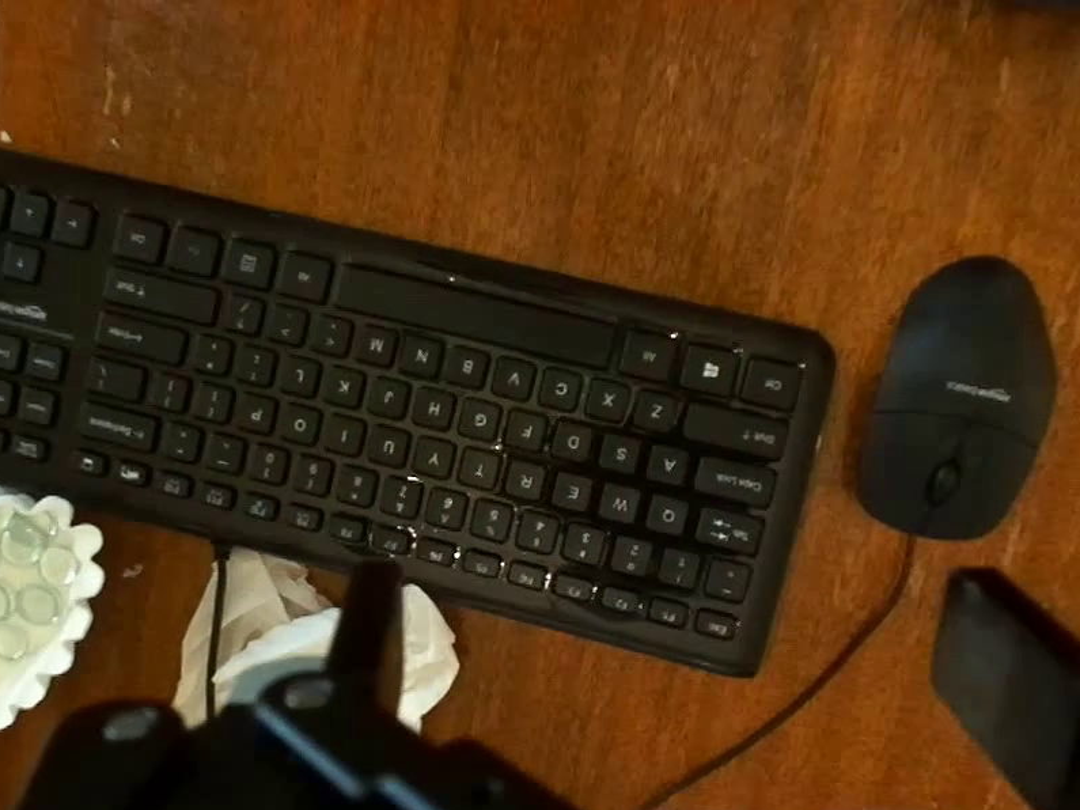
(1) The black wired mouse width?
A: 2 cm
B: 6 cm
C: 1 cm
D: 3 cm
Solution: B
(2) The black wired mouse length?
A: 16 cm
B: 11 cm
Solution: B
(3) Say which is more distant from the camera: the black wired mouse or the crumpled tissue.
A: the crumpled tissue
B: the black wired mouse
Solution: A
